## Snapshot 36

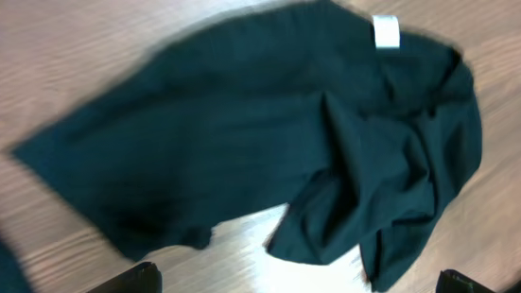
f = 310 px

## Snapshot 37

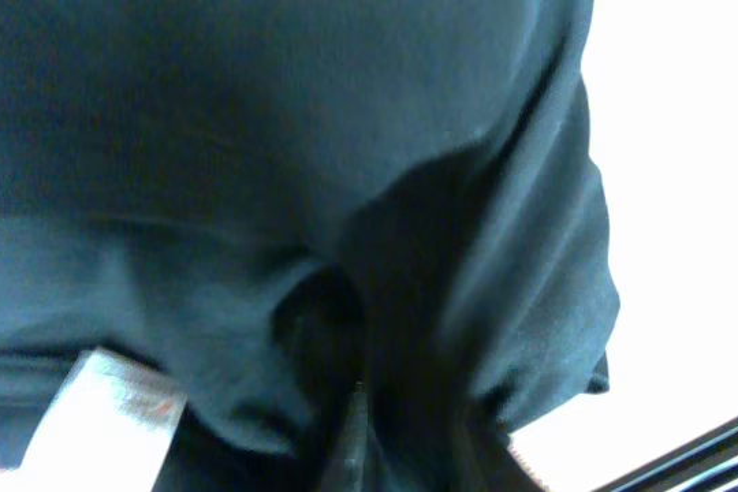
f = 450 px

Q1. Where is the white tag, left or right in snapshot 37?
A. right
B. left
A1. B

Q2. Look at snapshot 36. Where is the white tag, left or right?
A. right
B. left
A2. A

